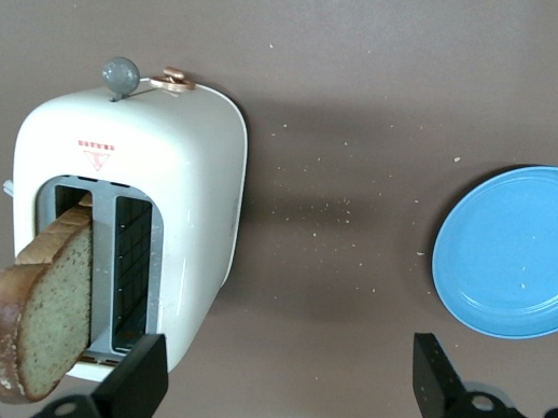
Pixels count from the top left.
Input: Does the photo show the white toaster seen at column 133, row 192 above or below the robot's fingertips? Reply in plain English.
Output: The white toaster seen at column 133, row 192 appears above the robot's fingertips in the photo.
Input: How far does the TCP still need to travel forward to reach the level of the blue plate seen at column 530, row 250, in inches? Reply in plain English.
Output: The along-axis distance from the fingertips to the blue plate seen at column 530, row 250 works out to 11.1 inches.
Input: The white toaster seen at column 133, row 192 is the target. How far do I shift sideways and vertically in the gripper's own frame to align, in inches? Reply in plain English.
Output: To center the white toaster seen at column 133, row 192 on the tool axis, the gripper moves 4.5 inches to the left and 1.8 inches up.
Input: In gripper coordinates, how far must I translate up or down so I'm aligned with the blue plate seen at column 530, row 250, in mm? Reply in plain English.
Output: For the arm to point straight at the blue plate seen at column 530, row 250, its up/down shift in gripper coordinates is 34 millimetres down.
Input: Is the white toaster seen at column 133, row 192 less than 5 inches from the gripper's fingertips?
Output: No
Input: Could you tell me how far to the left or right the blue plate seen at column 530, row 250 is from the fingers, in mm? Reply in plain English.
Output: The lateral shift required before the jaws line up with the blue plate seen at column 530, row 250 is 239 millimetres to the right.
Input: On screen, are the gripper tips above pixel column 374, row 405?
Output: Yes.
